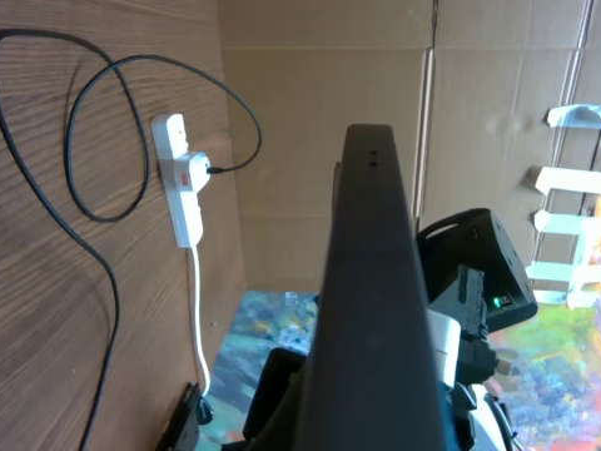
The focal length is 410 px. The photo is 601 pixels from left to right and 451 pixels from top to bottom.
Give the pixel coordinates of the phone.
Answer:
[367,276]

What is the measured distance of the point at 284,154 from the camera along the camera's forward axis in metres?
0.94

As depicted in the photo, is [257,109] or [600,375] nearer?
[257,109]

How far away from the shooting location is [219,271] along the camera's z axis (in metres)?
0.87

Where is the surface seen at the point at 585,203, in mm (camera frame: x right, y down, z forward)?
(677, -52, 906)

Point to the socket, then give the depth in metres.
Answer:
(179, 176), 0.589 metres

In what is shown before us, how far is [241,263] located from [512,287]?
86.5cm

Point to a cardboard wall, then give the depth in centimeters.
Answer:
(311, 75), 86.2 centimeters

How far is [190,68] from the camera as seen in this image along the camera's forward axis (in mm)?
665

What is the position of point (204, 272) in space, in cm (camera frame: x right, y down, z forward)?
(-17.8, 8.8, 78.3)

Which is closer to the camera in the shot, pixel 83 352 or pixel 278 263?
pixel 83 352

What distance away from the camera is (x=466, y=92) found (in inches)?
32.94

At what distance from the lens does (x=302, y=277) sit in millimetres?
1063

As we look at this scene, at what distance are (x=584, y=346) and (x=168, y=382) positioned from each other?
109.7 centimetres

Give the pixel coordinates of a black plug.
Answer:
(214, 169)

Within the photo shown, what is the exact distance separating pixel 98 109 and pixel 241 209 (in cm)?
56.1

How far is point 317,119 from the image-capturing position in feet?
2.94

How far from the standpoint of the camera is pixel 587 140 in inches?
33.34

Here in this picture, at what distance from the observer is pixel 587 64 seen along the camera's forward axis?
78.7 centimetres

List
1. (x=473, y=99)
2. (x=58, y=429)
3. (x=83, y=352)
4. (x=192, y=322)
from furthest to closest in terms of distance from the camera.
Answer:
(x=473, y=99) → (x=192, y=322) → (x=83, y=352) → (x=58, y=429)

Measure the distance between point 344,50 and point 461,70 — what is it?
9.72 inches
